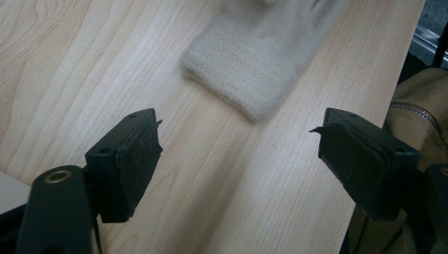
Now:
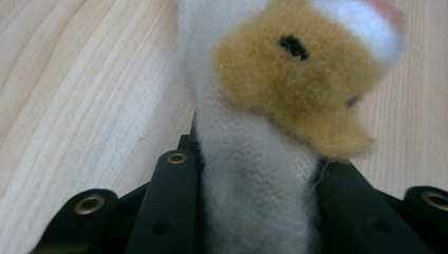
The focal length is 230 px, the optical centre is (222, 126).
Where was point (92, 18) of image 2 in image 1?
out of view
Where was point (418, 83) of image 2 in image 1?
[390, 10]
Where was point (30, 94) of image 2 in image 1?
out of view
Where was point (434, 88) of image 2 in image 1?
[399, 15]
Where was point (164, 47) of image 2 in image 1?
out of view
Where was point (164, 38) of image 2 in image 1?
out of view
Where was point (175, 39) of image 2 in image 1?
out of view
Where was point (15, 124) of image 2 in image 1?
out of view
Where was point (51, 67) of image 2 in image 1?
out of view
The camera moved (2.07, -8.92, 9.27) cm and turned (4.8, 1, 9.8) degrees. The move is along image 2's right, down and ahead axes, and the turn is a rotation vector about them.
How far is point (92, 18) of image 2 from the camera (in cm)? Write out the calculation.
In image 1: out of view, so can't triangulate
Depth ~ 13.0 cm
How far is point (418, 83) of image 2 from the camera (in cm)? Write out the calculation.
In image 1: (390, 10)
Lens distortion: small
Without the rotation = (390, 10) rotated by (-4.8, -1, -9.8) degrees = (358, 10)
Parallax in y = 10 - 83 = -73 px
Pixels from centre = 10 - 126 = -116 px
Depth = (focal length * move down - pixels from centre * move ahead) / parallax = (230 * (-8.92) - (-116) * 9.27) / (-73) = (-2051.6 - (-1075.32)) / (-73) = -976.28 / (-73) = 13.4 cm
